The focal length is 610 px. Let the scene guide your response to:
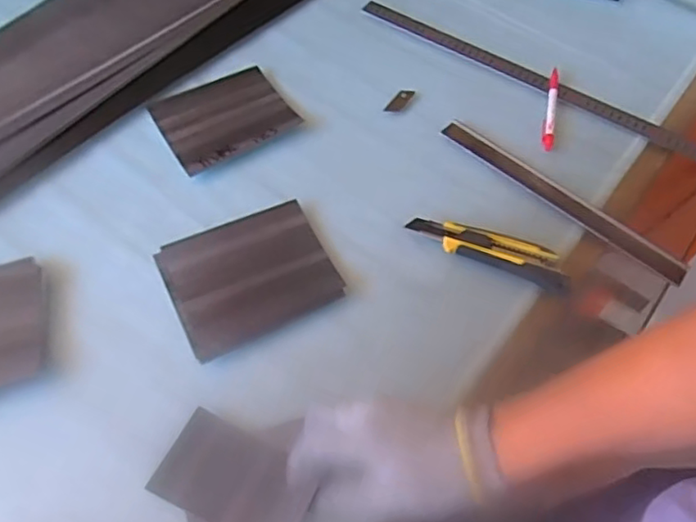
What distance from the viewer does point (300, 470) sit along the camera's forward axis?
1.392 ft

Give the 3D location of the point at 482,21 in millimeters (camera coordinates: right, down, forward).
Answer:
(201, -357, 906)

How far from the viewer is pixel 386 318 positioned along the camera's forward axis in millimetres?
577

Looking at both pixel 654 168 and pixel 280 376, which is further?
pixel 654 168

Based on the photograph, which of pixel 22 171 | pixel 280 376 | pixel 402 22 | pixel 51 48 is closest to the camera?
pixel 280 376

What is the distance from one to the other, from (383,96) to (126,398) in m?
0.45

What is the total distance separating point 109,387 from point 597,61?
79.2 cm

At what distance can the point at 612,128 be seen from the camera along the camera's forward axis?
712 millimetres

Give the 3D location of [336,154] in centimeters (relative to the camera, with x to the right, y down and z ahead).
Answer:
(-1.2, -11.9, 67.5)

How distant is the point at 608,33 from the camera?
87.4 centimetres

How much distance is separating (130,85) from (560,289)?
21.34 inches

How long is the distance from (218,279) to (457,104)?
0.35 metres

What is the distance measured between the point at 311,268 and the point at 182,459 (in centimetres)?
21.0

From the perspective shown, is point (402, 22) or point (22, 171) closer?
point (22, 171)

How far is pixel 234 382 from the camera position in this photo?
53.1 cm

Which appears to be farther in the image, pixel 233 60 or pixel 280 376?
pixel 233 60

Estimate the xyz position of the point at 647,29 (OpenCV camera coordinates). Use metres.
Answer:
(0.425, -0.330, 0.865)

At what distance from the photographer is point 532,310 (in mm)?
580

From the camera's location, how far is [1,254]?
0.61 meters

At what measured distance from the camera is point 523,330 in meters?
0.58

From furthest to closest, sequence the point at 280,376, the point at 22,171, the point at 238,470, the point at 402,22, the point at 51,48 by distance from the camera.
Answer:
the point at 402,22, the point at 51,48, the point at 22,171, the point at 280,376, the point at 238,470

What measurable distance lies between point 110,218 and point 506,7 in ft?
2.08

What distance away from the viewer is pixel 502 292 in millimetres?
588
